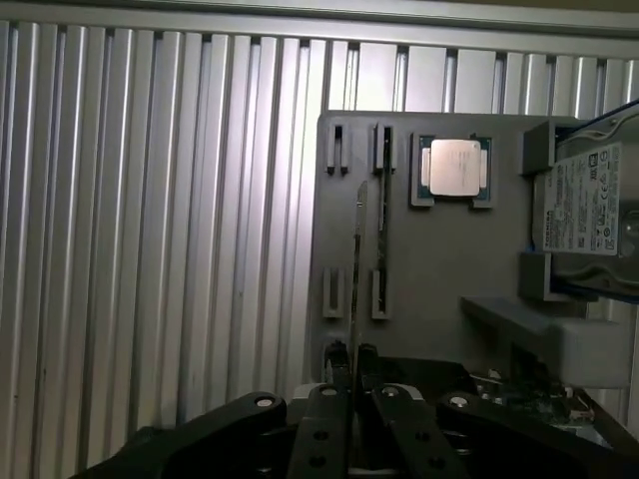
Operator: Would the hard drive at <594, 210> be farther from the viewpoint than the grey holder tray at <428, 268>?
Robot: No.
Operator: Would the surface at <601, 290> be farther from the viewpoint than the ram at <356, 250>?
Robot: No.
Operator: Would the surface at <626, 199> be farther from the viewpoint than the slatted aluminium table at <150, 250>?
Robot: No.
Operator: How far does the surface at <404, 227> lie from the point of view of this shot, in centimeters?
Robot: 30.6 centimeters.
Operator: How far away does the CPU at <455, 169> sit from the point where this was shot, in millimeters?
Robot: 292 millimeters.
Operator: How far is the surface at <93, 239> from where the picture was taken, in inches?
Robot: 12.5 inches.
